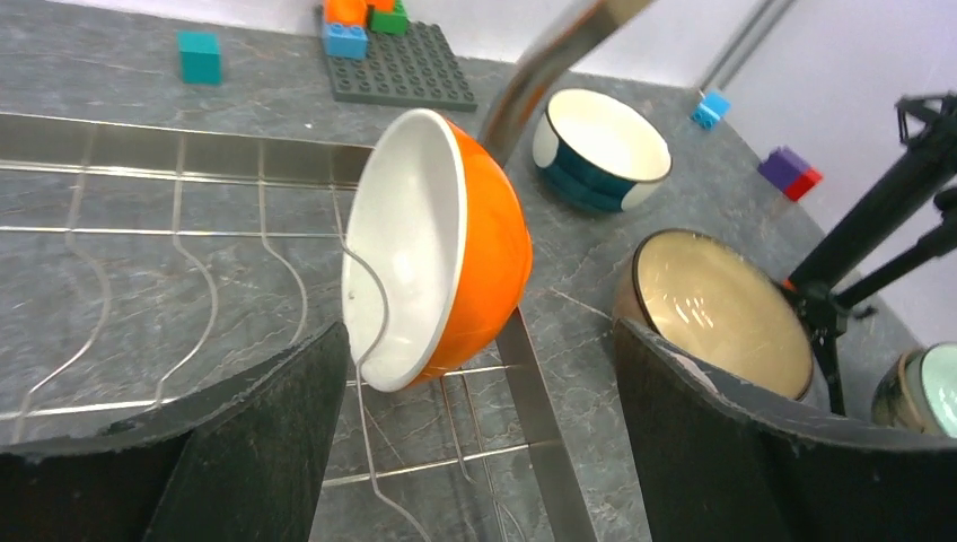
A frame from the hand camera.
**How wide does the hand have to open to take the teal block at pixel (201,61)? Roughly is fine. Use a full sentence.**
Edge to edge, the teal block at pixel (201,61) spans 26 mm.

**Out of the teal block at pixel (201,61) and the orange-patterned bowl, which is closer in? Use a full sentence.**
Comparing how far the teal block at pixel (201,61) and the orange-patterned bowl are from the camera, the nearer is the orange-patterned bowl.

